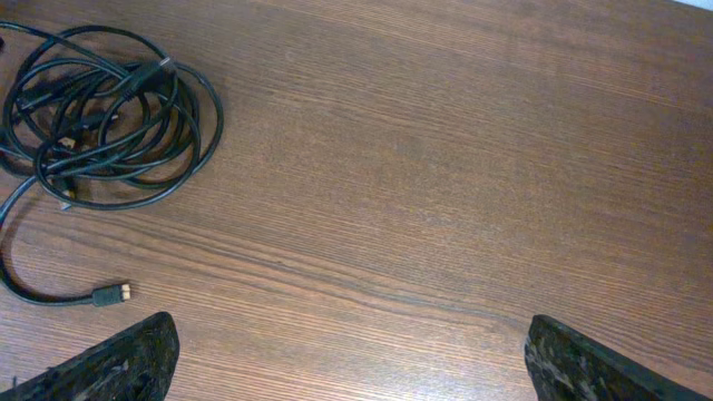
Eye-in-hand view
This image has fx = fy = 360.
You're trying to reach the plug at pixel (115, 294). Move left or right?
For the plug at pixel (115, 294), it's left.

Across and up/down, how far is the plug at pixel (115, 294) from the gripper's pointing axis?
Go 0.190 meters left and 0.116 meters down.

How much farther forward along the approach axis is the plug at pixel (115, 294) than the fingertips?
The plug at pixel (115, 294): 0.155 meters.

